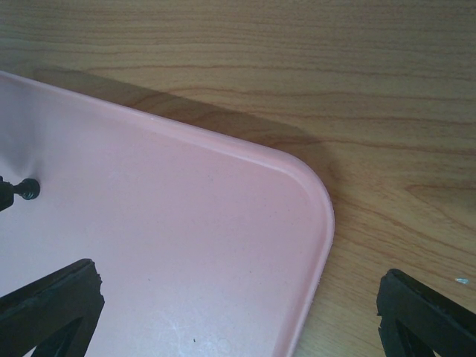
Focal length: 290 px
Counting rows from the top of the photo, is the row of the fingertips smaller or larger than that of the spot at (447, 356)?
smaller
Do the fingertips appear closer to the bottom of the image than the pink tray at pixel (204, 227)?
yes
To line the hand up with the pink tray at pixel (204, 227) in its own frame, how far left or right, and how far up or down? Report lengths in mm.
22 mm left and 25 mm down
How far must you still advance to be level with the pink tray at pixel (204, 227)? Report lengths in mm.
65 mm
